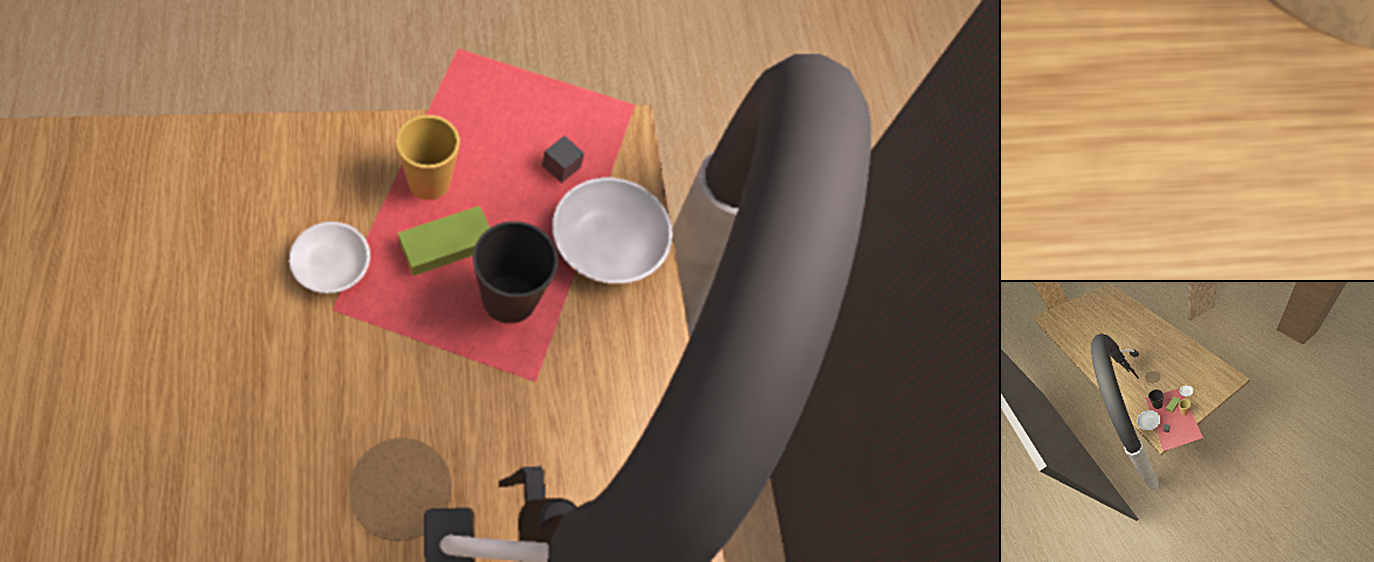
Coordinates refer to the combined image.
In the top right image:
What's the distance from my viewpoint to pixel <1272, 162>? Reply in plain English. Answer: Depth: 161 mm.
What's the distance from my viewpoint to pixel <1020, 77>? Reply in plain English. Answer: Depth: 149 mm.
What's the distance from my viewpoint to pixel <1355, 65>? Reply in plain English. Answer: Depth: 163 mm.
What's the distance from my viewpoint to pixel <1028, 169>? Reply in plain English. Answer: Depth: 151 mm.
